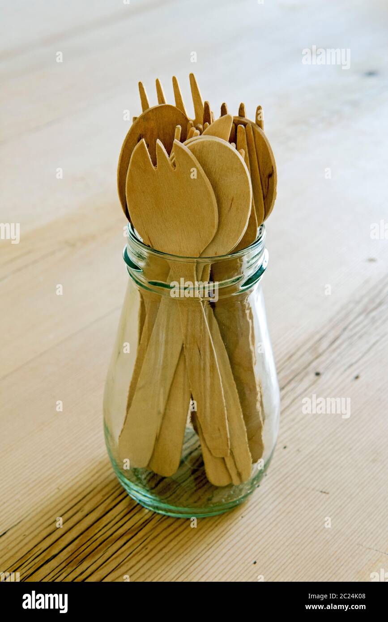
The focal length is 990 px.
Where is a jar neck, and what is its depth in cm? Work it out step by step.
Location: (194, 270)
Edges: (127, 267), (264, 270)
Size in pixels = √((264 − 127)² + (270 − 267)²) = 137 px
True size ≈ 5.3 cm
Distance = focal length × true size ÷ size in pixels = 990 × 5.3 ÷ 137 = 38.3 cm
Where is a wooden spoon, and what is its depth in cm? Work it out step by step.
Location: (223, 242)
Edges: (214, 122), (229, 481)
Size in pixels = √((229 − 214)² + (481 − 122)²) = 359 px
True size ≈ 13.3 cm
Distance = focal length × true size ÷ size in pixels = 990 × 13.3 ÷ 359 = 36.7 cm
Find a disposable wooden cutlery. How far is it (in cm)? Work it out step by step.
Location: (198, 331)
Edges: (192, 76), (214, 484)
Size in pixels = √((214 − 192)² + (484 − 76)²) = 409 px
True size ≈ 16.0 cm
Distance = focal length × true size ÷ size in pixels = 990 × 16.0 ÷ 409 = 38.7 cm
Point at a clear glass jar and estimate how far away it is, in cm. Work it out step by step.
Location: (191, 382)
Edges: (188, 516), (196, 260)
Size in pixels = √((196 − 188)² + (516 − 260)²) = 256 px
True size ≈ 10.6 cm
Distance = focal length × true size ÷ size in pixels = 990 × 10.6 ÷ 256 = 41.0 cm
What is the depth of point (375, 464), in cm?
47.5
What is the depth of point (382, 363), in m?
0.534
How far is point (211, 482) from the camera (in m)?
0.427
